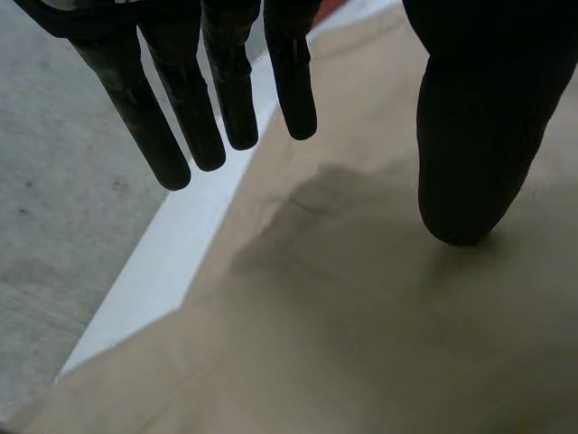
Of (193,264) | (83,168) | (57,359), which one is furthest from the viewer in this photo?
(83,168)

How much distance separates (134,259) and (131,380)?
27.6cm

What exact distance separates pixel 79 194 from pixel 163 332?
0.338 meters

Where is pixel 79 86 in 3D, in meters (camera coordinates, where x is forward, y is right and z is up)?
(0.568, -0.339, 0.216)

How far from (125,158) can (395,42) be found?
0.469 m

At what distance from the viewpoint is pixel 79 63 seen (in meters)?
0.575

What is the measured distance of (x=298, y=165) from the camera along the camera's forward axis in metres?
0.300

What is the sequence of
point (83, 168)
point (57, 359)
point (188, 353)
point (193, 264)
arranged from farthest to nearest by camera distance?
point (83, 168) → point (57, 359) → point (193, 264) → point (188, 353)

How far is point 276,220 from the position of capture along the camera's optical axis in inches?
10.59

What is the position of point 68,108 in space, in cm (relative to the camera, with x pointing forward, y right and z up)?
(54.8, -34.6, 17.5)

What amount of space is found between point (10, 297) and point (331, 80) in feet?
1.541

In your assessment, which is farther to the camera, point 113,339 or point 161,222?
point 161,222

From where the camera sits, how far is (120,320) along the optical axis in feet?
1.317

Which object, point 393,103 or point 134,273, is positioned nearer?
point 393,103

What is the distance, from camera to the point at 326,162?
27.1cm

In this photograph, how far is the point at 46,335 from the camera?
1.510ft

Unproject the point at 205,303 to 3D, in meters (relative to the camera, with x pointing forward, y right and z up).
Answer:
(0.277, -0.066, -0.065)

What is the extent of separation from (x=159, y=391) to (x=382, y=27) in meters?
0.373

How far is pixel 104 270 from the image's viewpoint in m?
0.529

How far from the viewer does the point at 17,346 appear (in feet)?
1.435

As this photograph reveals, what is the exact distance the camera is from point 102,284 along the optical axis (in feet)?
1.714

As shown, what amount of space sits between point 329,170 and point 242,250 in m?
0.092

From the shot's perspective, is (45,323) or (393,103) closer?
(393,103)
